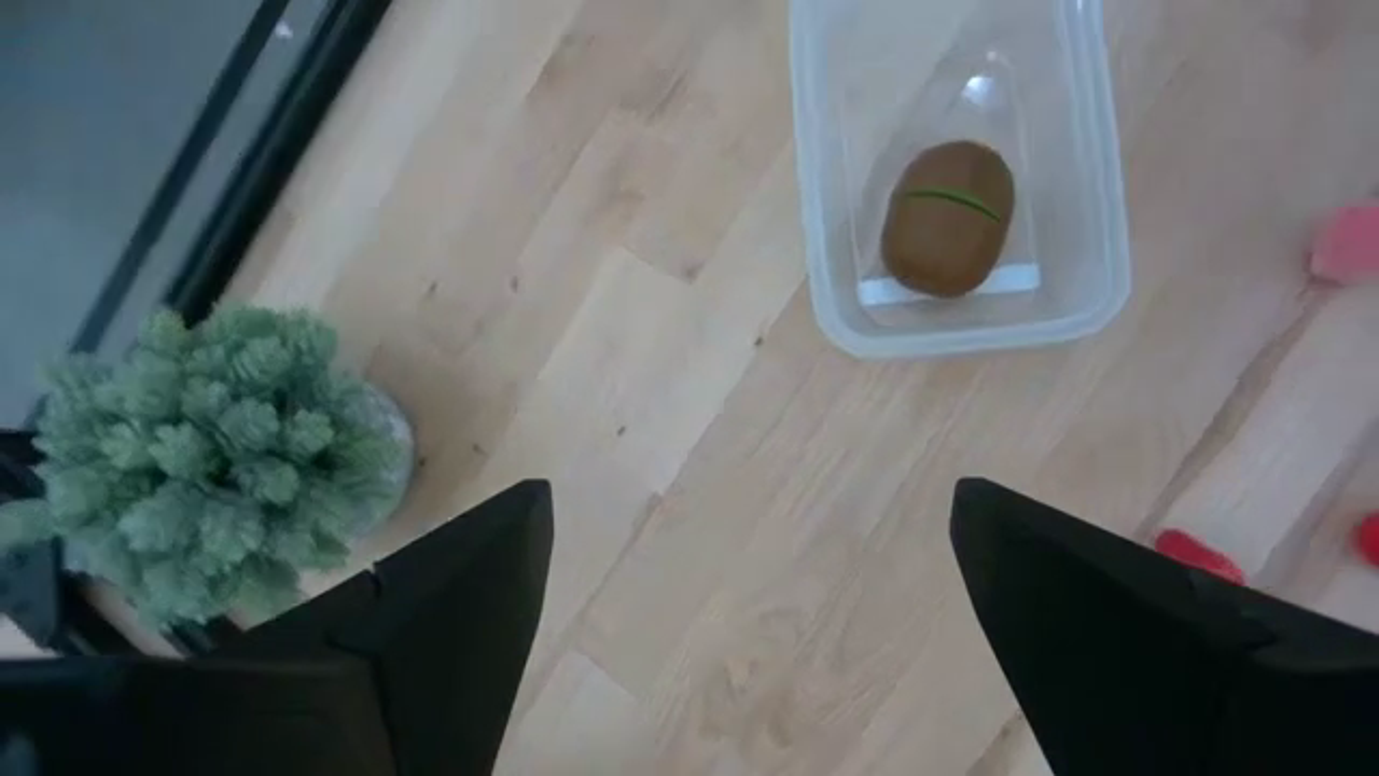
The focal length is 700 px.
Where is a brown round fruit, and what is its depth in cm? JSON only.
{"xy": [951, 214], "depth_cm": 28.6}
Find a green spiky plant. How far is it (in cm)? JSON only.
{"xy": [227, 455], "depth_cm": 28.0}
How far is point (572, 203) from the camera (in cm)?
37.8
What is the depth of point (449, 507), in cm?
38.1
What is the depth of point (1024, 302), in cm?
32.3
